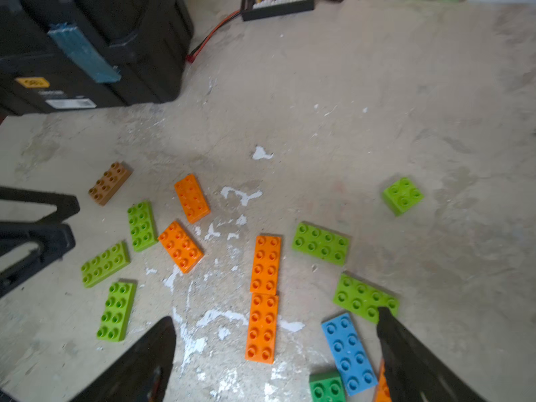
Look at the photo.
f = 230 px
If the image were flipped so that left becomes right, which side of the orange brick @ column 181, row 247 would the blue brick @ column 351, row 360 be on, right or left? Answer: left
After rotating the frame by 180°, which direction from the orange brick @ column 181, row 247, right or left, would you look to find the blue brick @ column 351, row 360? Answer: left
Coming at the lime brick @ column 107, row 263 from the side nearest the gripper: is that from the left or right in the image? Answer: right
